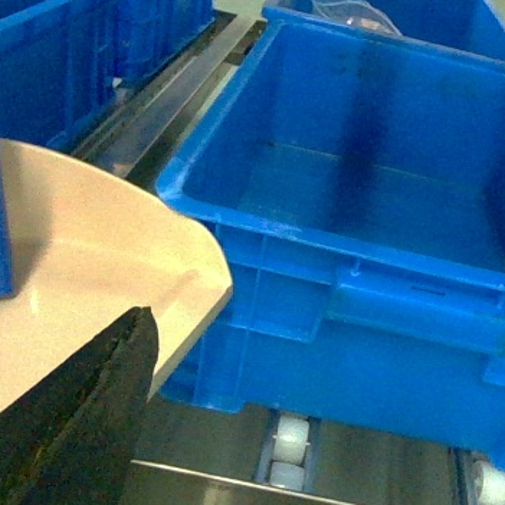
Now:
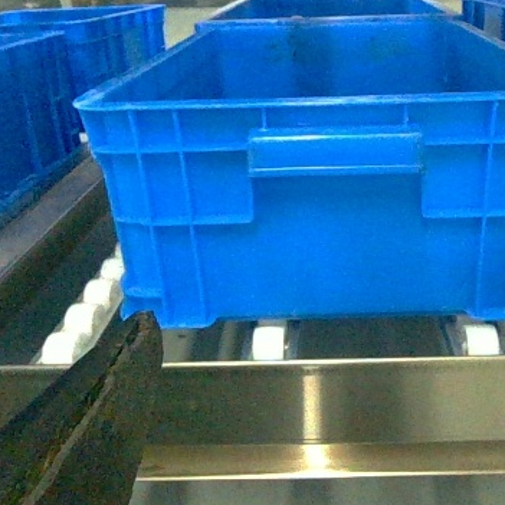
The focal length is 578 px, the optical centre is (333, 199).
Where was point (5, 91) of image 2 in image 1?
[52, 48]
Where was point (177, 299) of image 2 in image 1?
[212, 381]
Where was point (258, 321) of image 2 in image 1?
[282, 411]
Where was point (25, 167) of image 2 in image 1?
[56, 124]
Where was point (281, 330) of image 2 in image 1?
[305, 429]
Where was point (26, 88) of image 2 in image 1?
[73, 42]
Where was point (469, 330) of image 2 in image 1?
[487, 471]
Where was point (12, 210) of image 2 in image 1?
hidden
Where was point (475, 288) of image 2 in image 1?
out of view
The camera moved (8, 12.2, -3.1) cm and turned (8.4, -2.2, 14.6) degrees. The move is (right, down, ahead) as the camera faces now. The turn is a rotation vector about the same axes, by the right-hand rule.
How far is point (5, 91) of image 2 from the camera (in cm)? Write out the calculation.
Match in image 1: (52, 48)
Lens distortion: small
Corrected for the turn = (52, 48) rotated by (-8.4, 2.2, -14.6) degrees = (66, 206)
Shift in y = 206 − 91 = 115 px
Pixels from centre = 206 − 199 = 7 px
Depth = (focal length × move down − pixels from centre × move ahead) / shift = (578 × 12.2 − 7 × (-3.1)) / 115 = (7051.6 − (-21.7)) / 115 = 7073.3 / 115 = 61.5 cm
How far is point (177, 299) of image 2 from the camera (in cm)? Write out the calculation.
Match in image 1: (212, 381)
Lens distortion: small
Corrected for the turn = (212, 381) rotated by (-8.4, 2.2, -14.6) degrees = (292, 501)
Shift in y = 501 − 299 = 202 px
Pixels from centre = 501 − 199 = 302 px
Depth = (focal length × move down − pixels from centre × move ahead) / shift = (578 × 12.2 − 302 × (-3.1)) / 202 = (7051.6 − (-936.2)) / 202 = 7987.8 / 202 = 39.5 cm
